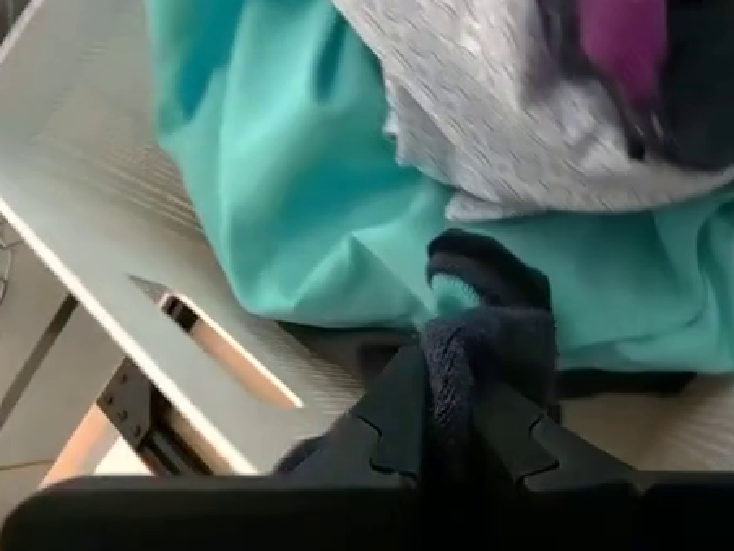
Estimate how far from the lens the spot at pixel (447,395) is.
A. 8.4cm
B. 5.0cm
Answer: A. 8.4cm
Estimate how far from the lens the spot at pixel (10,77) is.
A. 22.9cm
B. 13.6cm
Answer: A. 22.9cm
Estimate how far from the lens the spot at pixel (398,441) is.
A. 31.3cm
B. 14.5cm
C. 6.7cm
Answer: C. 6.7cm
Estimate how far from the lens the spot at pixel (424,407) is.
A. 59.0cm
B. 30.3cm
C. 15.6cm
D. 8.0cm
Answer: D. 8.0cm
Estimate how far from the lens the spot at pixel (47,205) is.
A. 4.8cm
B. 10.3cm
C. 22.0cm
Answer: C. 22.0cm
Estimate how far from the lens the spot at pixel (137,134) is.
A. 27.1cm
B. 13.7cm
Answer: A. 27.1cm
